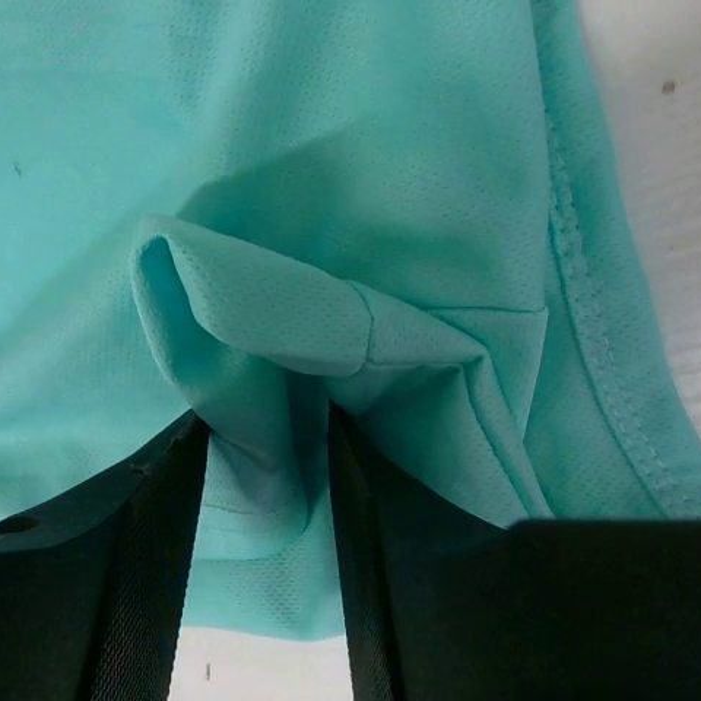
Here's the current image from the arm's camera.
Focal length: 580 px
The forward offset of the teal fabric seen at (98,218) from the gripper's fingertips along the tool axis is 0.047 meters.
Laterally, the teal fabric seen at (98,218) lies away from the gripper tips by 0.047 meters left.
